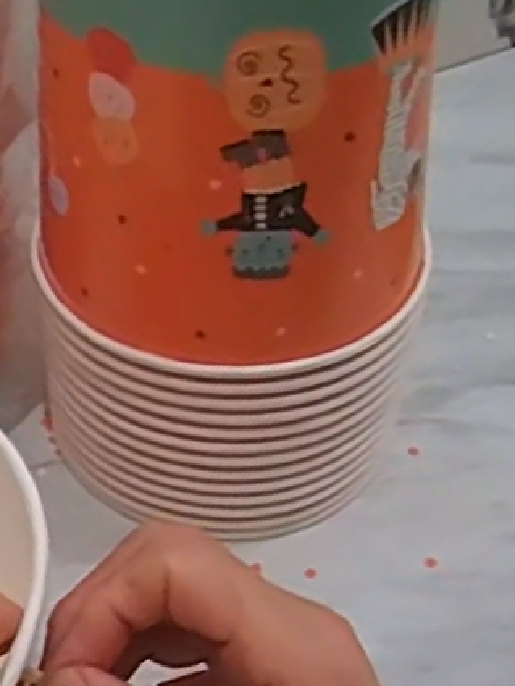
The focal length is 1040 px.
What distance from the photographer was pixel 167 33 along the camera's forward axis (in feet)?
1.11

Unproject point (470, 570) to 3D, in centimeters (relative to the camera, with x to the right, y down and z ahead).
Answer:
(9.0, 9.6, 43.4)

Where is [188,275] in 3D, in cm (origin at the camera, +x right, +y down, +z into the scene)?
(-2.4, -2.3, 35.7)

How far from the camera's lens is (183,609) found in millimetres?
257

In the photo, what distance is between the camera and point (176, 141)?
1.090ft

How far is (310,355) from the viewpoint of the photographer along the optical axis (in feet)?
1.26

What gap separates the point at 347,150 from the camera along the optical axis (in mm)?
343

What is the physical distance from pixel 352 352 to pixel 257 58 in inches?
4.73

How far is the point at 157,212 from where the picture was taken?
1.144 feet

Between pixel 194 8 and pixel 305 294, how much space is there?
3.89 inches

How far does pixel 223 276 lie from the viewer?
35.5cm

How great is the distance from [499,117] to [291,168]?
429 mm

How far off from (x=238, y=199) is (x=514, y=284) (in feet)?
0.93

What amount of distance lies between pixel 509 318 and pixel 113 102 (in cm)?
29.0

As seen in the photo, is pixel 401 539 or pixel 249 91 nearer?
pixel 249 91

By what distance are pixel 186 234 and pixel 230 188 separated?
0.02 m

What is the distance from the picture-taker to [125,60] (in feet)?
1.07

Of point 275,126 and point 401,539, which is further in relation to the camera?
point 401,539

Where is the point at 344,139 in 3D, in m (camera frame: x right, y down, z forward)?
(0.028, -0.064, 0.340)

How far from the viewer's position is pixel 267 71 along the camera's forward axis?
31.8cm
